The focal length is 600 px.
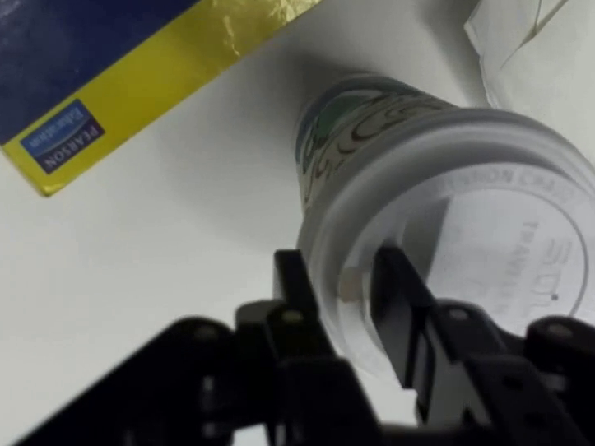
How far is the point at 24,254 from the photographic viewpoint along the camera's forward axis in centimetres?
25.9

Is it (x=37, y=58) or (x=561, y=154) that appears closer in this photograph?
(x=561, y=154)

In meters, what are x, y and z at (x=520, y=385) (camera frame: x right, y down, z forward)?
(0.035, 0.026, 0.102)

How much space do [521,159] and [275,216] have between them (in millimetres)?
146

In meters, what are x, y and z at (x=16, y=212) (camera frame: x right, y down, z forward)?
(-0.122, -0.004, 0.250)

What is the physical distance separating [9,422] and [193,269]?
127 millimetres

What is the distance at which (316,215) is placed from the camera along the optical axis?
0.169 meters

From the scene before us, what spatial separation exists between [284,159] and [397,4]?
81 millimetres

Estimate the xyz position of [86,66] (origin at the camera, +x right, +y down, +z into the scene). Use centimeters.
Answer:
(-7.0, -5.2, 19.4)

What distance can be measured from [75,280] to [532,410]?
0.224m

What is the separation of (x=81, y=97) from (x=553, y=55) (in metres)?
0.208

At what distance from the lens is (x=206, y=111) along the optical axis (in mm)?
256

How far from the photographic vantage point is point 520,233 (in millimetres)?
165

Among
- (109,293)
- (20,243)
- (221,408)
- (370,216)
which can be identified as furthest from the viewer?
(109,293)

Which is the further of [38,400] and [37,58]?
[38,400]

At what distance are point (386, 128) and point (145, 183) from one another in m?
0.125

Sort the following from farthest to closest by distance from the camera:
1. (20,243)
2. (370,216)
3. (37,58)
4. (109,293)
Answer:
(109,293) > (20,243) > (37,58) > (370,216)

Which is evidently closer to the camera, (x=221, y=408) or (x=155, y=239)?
(x=221, y=408)

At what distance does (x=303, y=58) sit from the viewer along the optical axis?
260 mm

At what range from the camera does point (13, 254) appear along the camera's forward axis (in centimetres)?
25.8

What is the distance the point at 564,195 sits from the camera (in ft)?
0.534

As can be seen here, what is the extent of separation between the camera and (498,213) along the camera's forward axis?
0.531 ft

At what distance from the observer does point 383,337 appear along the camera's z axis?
0.509ft
